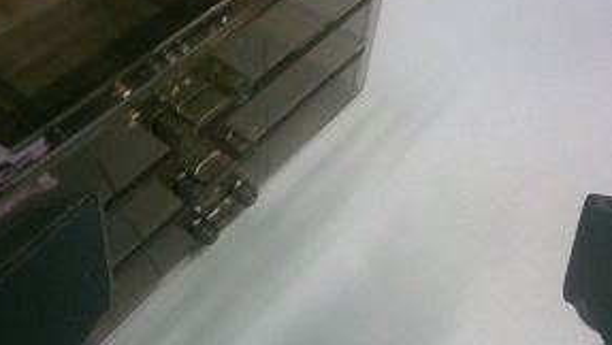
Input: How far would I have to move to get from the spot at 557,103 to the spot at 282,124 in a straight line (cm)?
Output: 17.2 cm.
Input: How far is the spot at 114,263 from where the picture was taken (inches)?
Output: 6.4 in.
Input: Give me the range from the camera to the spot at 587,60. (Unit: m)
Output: 0.299 m.
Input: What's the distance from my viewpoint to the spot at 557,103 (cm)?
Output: 27.6 cm.
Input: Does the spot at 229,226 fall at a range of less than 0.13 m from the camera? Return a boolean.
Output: False
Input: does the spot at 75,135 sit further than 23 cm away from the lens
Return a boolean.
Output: False
